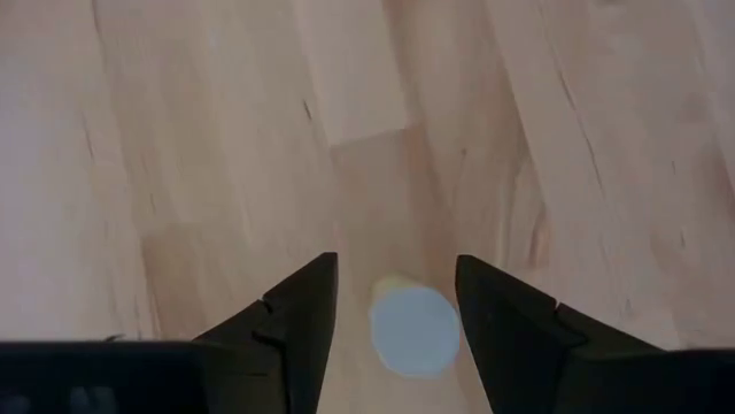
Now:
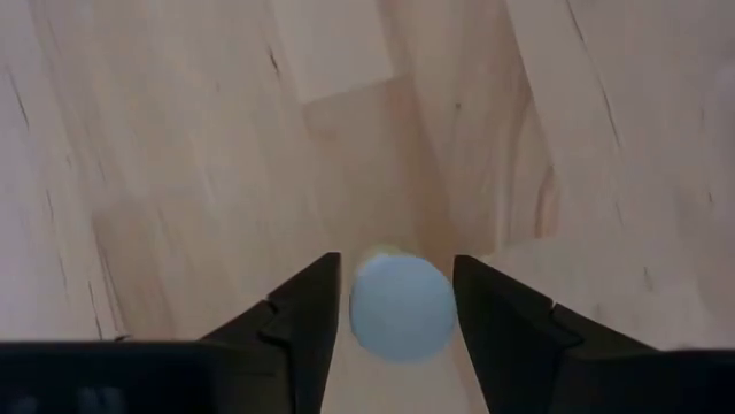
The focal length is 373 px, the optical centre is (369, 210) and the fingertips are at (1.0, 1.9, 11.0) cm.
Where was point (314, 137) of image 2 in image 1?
[338, 177]
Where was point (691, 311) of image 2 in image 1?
[668, 336]
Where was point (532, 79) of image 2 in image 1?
[528, 131]
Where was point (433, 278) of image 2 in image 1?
[439, 304]
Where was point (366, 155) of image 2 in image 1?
[383, 194]
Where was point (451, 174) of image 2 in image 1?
[457, 212]
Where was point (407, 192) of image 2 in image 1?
[417, 228]
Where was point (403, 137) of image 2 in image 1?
[415, 178]
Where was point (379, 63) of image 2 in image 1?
[396, 115]
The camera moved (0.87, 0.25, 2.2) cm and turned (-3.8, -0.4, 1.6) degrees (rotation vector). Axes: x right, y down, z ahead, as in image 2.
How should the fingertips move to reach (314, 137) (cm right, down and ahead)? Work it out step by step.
Match in image 1: (338, 177)
Lens distortion: small
Without the rotation = (338, 177) rotated by (3.8, 0.4, -1.6) degrees = (339, 153)
Parallax in x = 339 - 314 = 25 px
Pixels from centre = 339 - 369 = -30 px
Depth = (focal length · move right - pixels from centre · move ahead) / parallax = (373 · 0.87 - (-30) · 2.2) / 25 = (324.51 - (-66)) / 25 = 390.51 / 25 = 15.6 cm
Right of the camera = (x - centre x) · depth / focal length = (314 - 369) · 15.6 / 373 = -2.3 cm
Down from the camera = (y - centre y) · depth / focal length = (137 - 210) · 15.6 / 373 = -3.1 cm
Offset = (right, down, depth) - fingertips = (-2.3, -3.1, 15.6) - (1.0, 1.9, 11.0) = (-3.3, -5.0, 4.6) cm
Would closing now pinch that exact spot? no
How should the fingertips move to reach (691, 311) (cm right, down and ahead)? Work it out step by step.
Match in image 1: (668, 336)
Lens distortion: small
Without the rotation = (668, 336) rotated by (3.8, 0.4, -1.6) degrees = (670, 301)
Parallax in x = 670 - 691 = -21 px
Pixels from centre = 670 - 369 = 301 px
Depth = (focal length · move right - pixels from centre · move ahead) / parallax = (373 · 0.87 - 301 · 2.2) / (-21) = (324.51 - 662.2) / (-21) = -337.69 / (-21) = 16.1 cm
Right of the camera ≈ 14.1 cm
Down from the camera ≈ 4.4 cm
Offset = (right, down, depth) - fingertips = (14.1, 4.4, 16.1) - (1.0, 1.9, 11.0) = (13.1, 2.5, 5.1) cm
Would closing now pinch that exact spot? no
